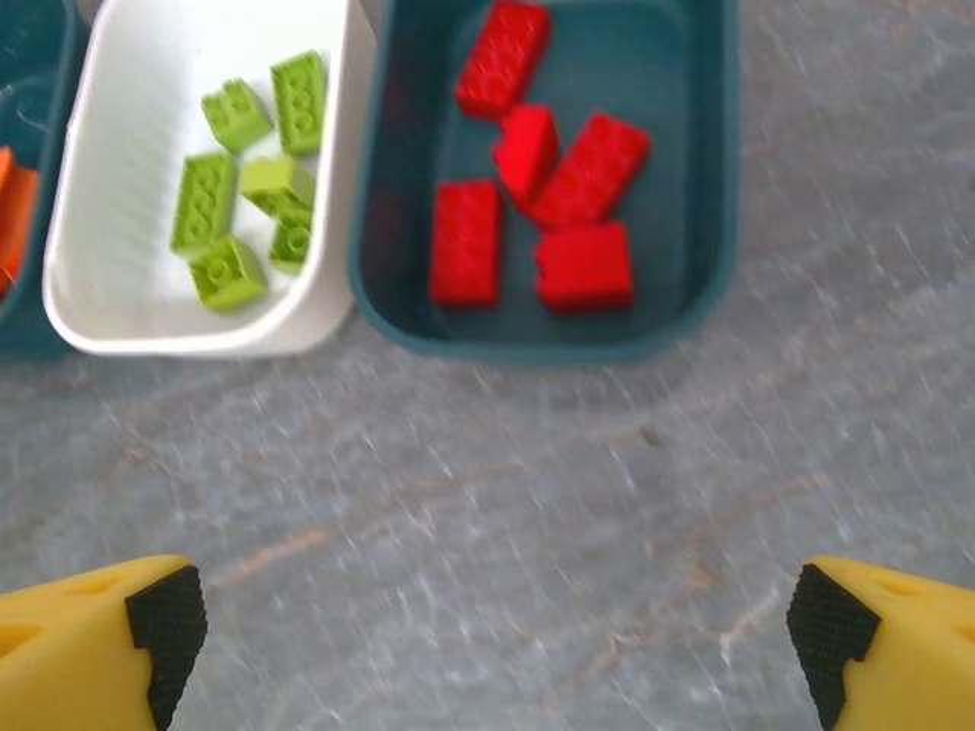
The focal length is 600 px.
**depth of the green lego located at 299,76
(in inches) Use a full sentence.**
From the lens, the green lego located at 299,76 is about 14.4 inches away.

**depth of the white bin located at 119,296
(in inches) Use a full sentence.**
From the lens, the white bin located at 119,296 is about 13.4 inches away.

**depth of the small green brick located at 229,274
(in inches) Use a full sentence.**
From the lens, the small green brick located at 229,274 is about 13.1 inches away.

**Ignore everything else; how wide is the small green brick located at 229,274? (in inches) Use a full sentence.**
A gripper closing on the small green brick located at 229,274 needs an opening of about 1.5 inches.

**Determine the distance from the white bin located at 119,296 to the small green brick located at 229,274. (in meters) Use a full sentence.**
The Euclidean distance from the white bin located at 119,296 to the small green brick located at 229,274 measures 0.069 meters.

